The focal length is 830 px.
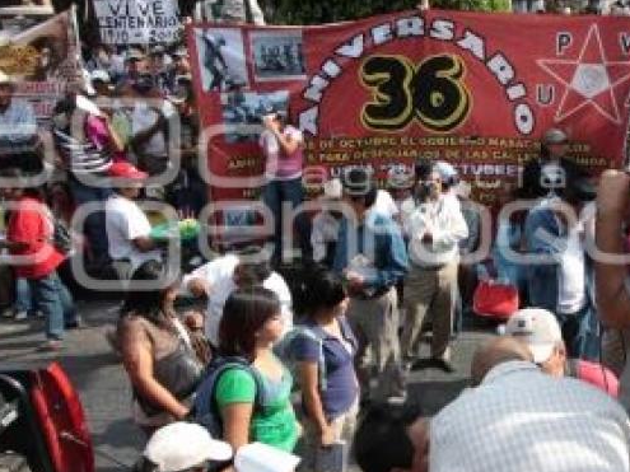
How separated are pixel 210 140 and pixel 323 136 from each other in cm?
107

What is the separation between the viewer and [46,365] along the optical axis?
332 cm

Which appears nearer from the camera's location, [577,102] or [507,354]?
[507,354]

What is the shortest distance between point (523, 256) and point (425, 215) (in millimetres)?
838

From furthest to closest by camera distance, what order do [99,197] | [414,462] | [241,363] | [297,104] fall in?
[99,197] → [297,104] → [241,363] → [414,462]

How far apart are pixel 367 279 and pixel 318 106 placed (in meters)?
1.69

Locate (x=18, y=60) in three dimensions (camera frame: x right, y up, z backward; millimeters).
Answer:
(-3302, 1959, -9243)

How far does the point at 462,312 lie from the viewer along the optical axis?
684cm

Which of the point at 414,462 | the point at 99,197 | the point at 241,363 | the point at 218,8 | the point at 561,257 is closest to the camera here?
the point at 414,462

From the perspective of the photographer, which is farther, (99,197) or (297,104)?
(99,197)

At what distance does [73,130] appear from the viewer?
7.96 m

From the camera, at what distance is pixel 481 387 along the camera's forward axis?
5.86 ft

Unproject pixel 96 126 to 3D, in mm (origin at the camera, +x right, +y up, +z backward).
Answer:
(-2114, 1060, -8036)

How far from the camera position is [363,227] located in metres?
5.41

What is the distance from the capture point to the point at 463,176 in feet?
20.7

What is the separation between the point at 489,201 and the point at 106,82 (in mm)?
5980

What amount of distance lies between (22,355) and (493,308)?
362 centimetres

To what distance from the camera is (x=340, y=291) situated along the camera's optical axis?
12.7 ft

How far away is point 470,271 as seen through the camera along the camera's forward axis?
6.87 metres

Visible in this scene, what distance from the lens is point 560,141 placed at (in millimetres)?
6104

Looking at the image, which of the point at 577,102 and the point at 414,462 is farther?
the point at 577,102

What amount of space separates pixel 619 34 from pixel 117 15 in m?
6.74

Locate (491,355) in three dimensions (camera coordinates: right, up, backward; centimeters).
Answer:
(51, -35, -242)
